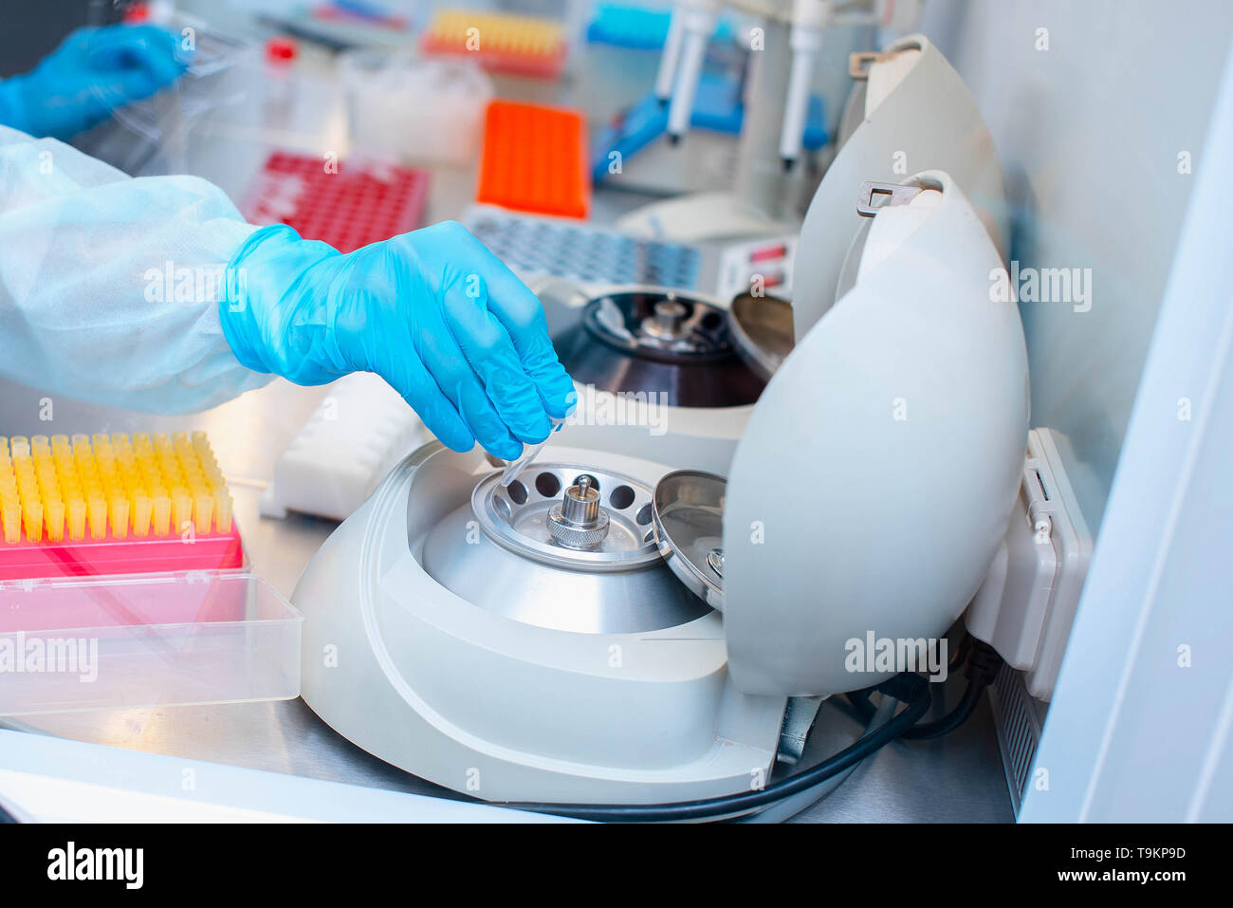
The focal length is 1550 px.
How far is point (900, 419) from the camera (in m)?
0.595
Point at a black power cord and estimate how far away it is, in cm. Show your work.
Position in the image: (775, 791)
Endpoints: (505, 806), (926, 710)
Size in the image = √((926 - 505)² + (806 - 710)²) = 432 px
True size ≈ 18.8 cm
Depth = focal length × true size / size in the image = 1550 × 18.8 / 432 = 67.5 cm
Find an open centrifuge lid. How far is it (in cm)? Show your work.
Position in the image: (867, 464)
Endpoints: (752, 690), (985, 234)
Size in the image = √((985 - 752)² + (690 - 234)²) = 512 px
True size ≈ 20.1 cm
Depth = focal length × true size / size in the image = 1550 × 20.1 / 512 = 60.8 cm
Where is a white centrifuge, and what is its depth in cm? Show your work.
Position in the image: (689, 557)
Endpoints: (353, 739), (1023, 360)
Size in the image = √((1023 - 353)² + (739 - 360)²) = 770 px
True size ≈ 32.8 cm
Depth = focal length × true size / size in the image = 1550 × 32.8 / 770 = 66.0 cm
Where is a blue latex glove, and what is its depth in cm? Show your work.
Position in the image: (405, 329)
Endpoints: (232, 268), (572, 386)
Size in the image = √((572 - 232)² + (386 - 268)²) = 360 px
True size ≈ 17.0 cm
Depth = focal length × true size / size in the image = 1550 × 17.0 / 360 = 73.2 cm
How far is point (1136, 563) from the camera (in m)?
0.612
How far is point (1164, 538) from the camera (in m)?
0.606
